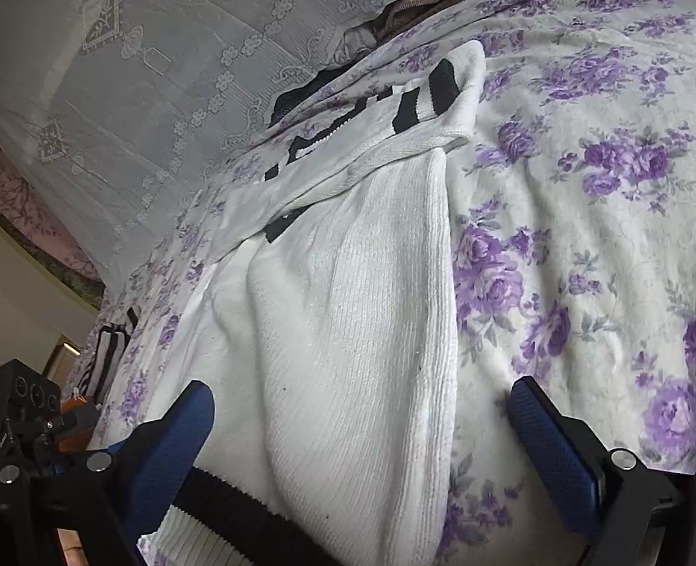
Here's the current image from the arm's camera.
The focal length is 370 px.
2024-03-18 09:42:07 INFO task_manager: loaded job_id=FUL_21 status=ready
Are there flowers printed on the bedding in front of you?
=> Yes, the bedding has flowers printed on it.
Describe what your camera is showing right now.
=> A white knitted garment with black stripes lies partly folded on a floral bedsheet, with my two blue-padded gripper fingers in front and a pale lace-patterned fabric in the background.
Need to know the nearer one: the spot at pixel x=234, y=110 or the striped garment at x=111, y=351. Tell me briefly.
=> The striped garment at x=111, y=351, by the look of it.
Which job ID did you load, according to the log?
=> The loaded job ID is FUL_21.
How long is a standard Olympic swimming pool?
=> 50 metres
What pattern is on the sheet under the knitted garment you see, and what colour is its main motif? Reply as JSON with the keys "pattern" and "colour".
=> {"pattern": "floral", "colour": "purple"}
